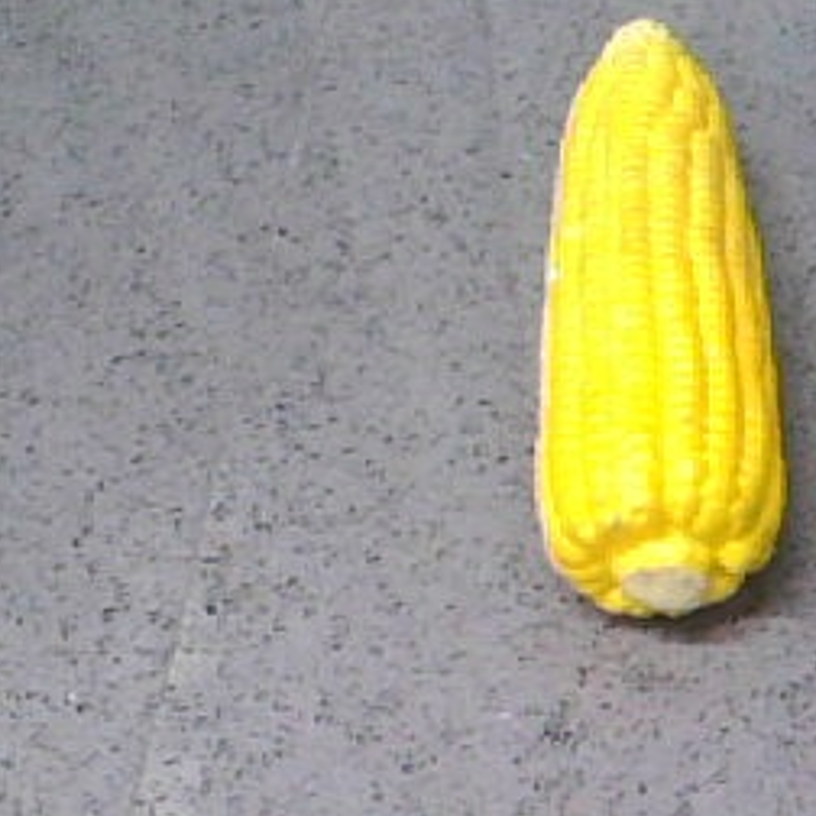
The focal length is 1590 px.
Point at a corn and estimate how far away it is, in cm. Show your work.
Position in the image: (658, 458)
Edge pixels: (545, 317), (769, 317)
Size in pixels = 769 - 545 = 224 px
Real size ≈ 4.8 cm
Depth = focal length · real size / size in pixels = 1590 · 4.8 / 224 = 34.1 cm
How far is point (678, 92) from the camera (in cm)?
37.8
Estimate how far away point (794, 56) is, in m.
0.455
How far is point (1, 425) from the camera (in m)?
0.382
